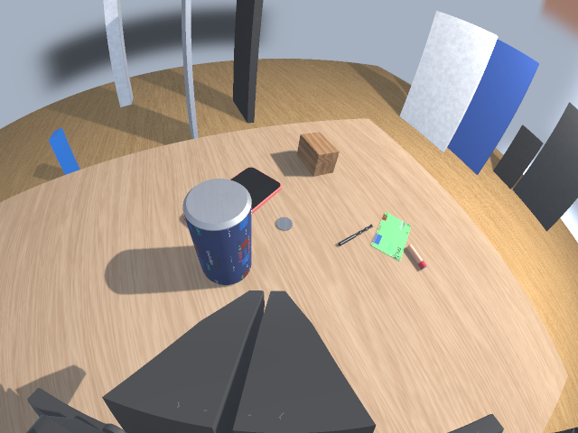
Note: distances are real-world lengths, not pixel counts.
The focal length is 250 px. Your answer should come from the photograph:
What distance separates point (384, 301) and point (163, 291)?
0.29 metres

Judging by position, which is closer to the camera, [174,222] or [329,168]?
[174,222]

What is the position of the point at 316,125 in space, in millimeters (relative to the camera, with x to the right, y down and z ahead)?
(68, -224, 582)

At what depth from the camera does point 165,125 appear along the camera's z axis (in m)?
2.17

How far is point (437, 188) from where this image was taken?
487mm

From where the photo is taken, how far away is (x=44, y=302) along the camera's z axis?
21.9 cm

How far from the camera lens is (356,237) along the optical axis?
0.37m

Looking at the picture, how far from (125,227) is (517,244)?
9.486ft

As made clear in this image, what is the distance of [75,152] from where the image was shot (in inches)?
70.73

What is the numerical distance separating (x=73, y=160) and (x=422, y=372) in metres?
2.38

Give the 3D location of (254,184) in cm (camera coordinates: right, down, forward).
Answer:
(-5.8, -5.3, 40.7)

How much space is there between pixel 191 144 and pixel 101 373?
44.0 cm

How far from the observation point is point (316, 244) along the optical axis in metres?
0.35

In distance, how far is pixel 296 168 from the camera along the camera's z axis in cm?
46.1

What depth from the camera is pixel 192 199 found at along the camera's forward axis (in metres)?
0.22

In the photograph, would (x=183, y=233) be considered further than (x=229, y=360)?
Yes

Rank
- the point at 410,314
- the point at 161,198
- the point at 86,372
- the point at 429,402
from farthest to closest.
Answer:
the point at 161,198, the point at 410,314, the point at 429,402, the point at 86,372
